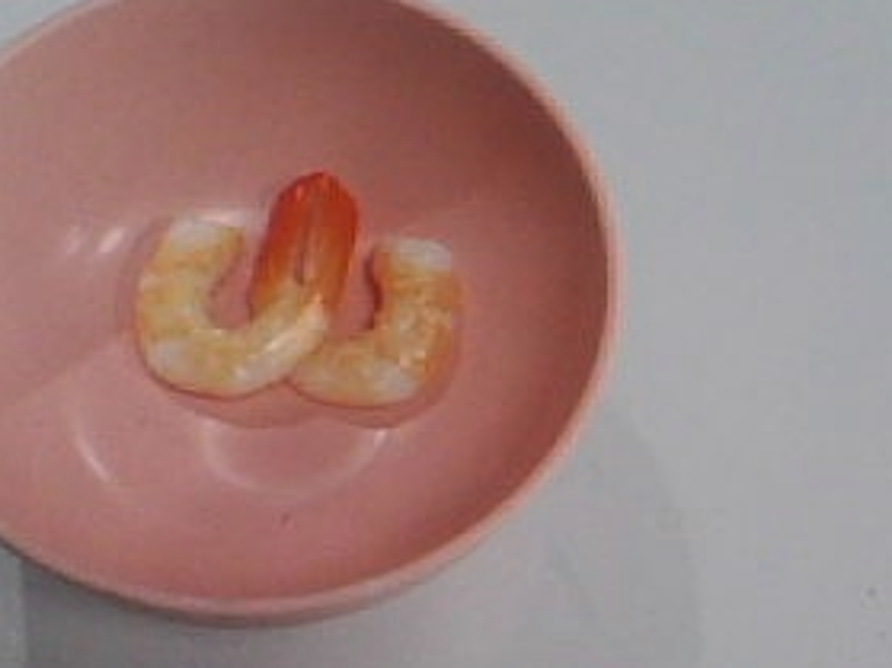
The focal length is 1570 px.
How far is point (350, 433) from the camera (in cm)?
32.6
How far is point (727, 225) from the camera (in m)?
0.361
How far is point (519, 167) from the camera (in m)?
0.313
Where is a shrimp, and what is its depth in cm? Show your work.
Location: (388, 362)
Endpoints: (345, 404), (447, 250)
Apparent size = sqrt((447 - 345)^2 + (404 - 250)^2) = 185 px
True size ≈ 4.0 cm
Distance = focal length * true size / apparent size = 1570 * 4.0 / 185 = 33.9 cm
